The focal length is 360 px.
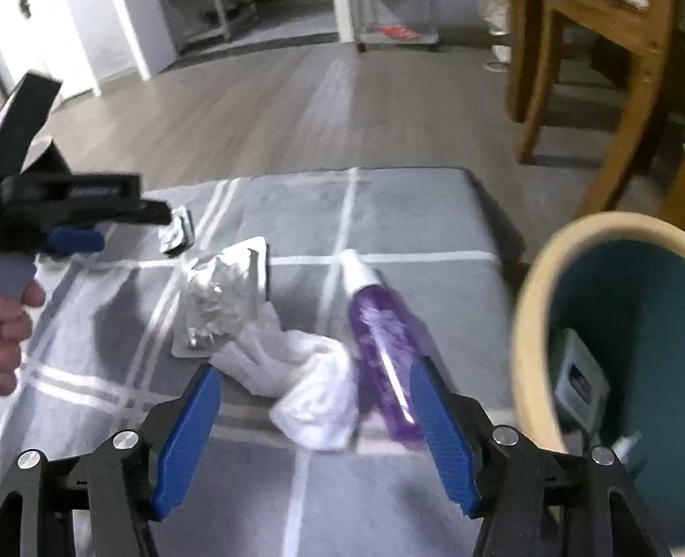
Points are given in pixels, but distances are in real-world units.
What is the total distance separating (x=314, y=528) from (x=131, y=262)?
264 mm

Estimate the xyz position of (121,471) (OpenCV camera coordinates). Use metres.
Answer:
(-0.046, 0.041, 0.057)

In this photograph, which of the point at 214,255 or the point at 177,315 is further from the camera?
the point at 214,255

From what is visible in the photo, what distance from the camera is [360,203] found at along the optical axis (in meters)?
0.29

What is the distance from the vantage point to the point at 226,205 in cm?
31.7

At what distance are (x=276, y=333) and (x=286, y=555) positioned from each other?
128 mm

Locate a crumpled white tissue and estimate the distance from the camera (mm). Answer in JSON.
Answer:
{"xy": [298, 376], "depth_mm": 191}

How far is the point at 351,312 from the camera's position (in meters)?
0.21

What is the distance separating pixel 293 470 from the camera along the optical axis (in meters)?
0.17

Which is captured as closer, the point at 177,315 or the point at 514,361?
the point at 514,361

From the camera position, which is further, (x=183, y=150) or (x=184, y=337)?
(x=183, y=150)

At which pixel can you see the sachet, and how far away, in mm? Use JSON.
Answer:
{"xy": [176, 236], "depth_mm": 288}

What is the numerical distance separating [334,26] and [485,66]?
1.03 m

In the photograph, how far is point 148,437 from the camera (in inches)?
2.77

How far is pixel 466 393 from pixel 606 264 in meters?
0.17

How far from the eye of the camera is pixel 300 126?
88.4 cm

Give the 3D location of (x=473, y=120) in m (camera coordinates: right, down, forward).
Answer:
(0.348, -0.412, 0.837)

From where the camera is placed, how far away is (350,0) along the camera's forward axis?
1233 mm

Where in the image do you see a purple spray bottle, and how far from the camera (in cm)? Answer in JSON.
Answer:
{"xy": [383, 334], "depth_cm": 18.6}

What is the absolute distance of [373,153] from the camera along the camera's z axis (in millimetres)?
763
